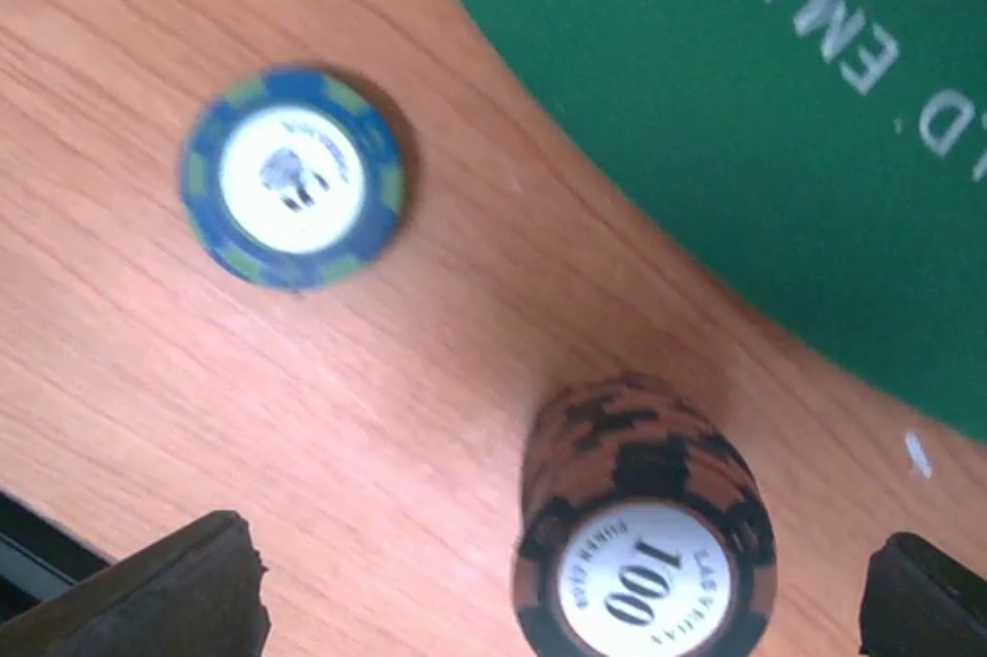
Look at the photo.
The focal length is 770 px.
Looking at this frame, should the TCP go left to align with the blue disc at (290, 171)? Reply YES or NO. YES
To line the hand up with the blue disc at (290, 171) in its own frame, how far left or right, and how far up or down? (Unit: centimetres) It's 5.2 cm left and 3.2 cm up.
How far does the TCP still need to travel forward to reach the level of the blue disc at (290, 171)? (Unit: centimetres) 6.4 cm or so.
